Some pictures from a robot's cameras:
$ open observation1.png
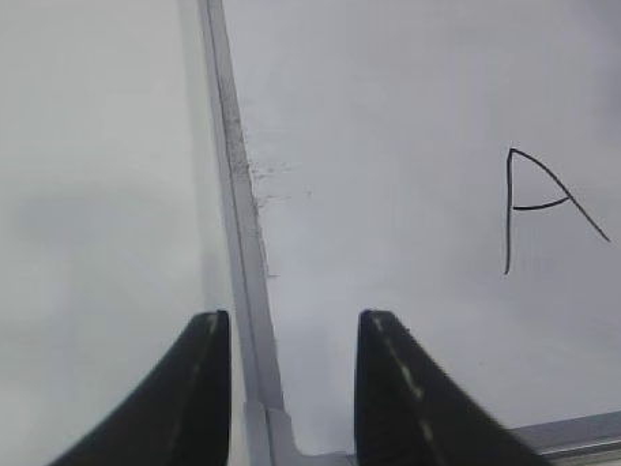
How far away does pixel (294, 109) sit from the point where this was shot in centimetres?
around 43.0 cm
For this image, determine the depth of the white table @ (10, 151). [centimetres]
around 40.9 cm
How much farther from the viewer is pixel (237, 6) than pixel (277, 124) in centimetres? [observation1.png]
around 6.8 cm
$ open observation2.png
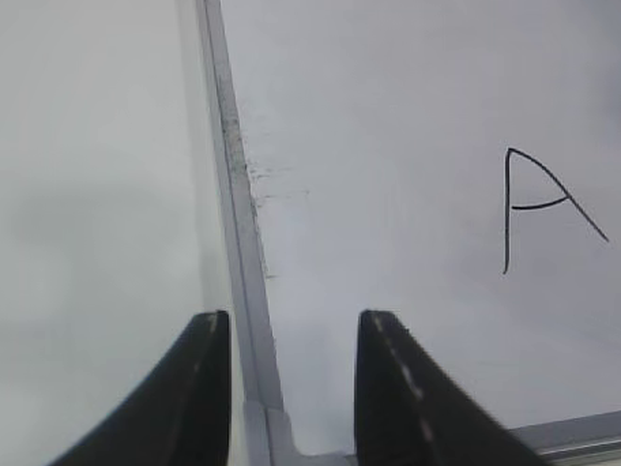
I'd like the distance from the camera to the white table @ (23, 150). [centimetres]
around 41.0 cm
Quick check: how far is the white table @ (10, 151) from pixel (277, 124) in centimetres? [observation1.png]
around 16.7 cm
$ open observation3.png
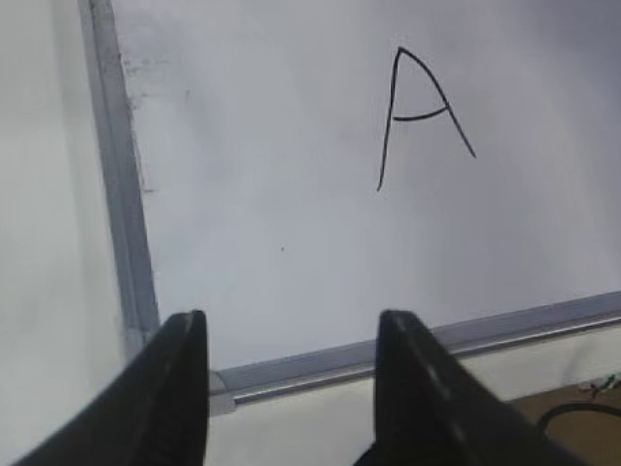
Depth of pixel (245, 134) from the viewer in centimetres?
around 35.9 cm
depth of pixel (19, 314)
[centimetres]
around 31.8 cm
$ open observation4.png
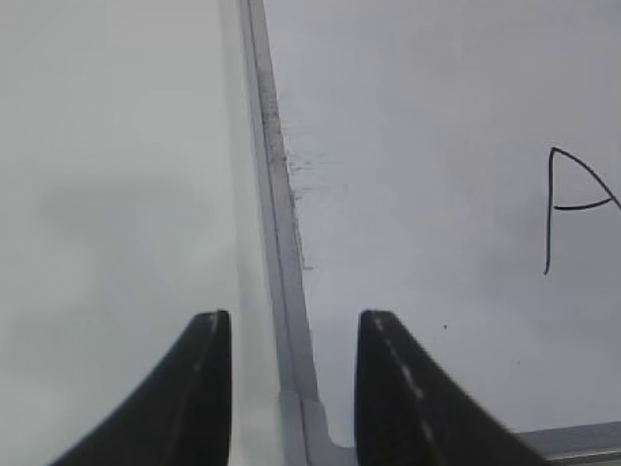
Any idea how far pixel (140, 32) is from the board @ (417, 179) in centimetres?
around 23.3 cm
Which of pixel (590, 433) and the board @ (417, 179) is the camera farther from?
the board @ (417, 179)
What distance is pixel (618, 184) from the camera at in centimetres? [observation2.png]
around 39.8 cm
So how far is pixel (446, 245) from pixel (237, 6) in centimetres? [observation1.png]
around 24.8 cm
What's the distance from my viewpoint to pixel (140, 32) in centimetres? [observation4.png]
around 47.5 cm
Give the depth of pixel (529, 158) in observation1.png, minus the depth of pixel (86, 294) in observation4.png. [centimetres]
5.5 cm
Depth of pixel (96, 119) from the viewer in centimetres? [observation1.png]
around 42.6 cm
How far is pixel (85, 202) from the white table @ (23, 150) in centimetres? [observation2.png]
around 6.1 cm
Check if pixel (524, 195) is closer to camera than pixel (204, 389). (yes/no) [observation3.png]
no
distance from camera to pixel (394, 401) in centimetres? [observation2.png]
around 9.1 cm
